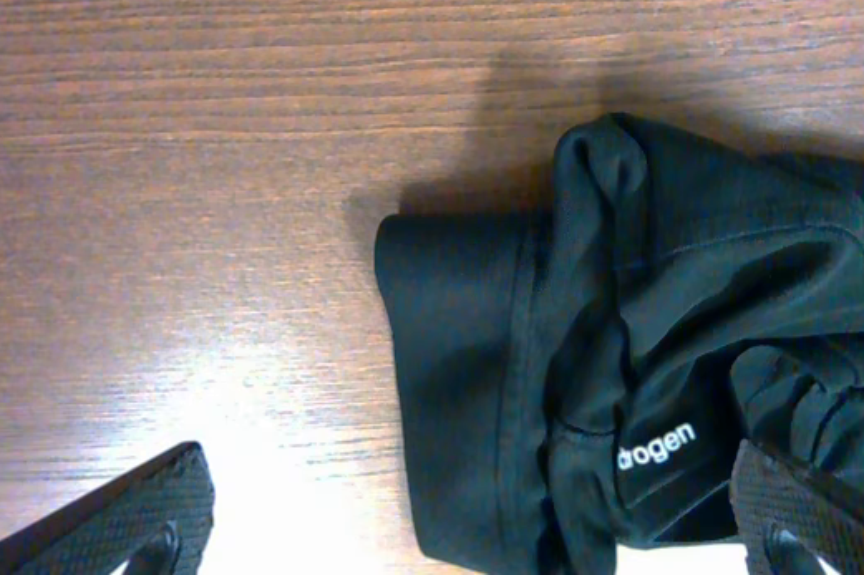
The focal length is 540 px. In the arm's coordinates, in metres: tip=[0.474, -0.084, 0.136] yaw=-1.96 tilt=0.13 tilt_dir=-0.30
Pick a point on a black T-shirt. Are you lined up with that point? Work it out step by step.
Black T-shirt: pixel (775, 277)
Spot straight below the gripper: (477, 268)
Error right in the picture ≈ 0.108 m
Error up in the picture ≈ 0.001 m
Picture right, in the arm's axes = (cos(yaw), sin(yaw)) = (cos(-1.96), sin(-1.96)) = (-0.379, -0.925)
Picture up, in the arm's axes = (-sin(yaw), cos(yaw)) = (0.925, -0.379)
Move = error right * picture right + error up * picture up = 0.108 * (-0.379, -0.925) + 0.001 * (0.925, -0.379) = (-0.040, -0.100) m
New position = tip + move = (0.474, -0.084) + (-0.040, -0.100) = (0.434, -0.184) m
Length of the move = sqrt((-0.040)^2 + (-0.100)^2) = 0.108 m
Lined up (within 0.02 m)? 0.108 >= 0.02, so no
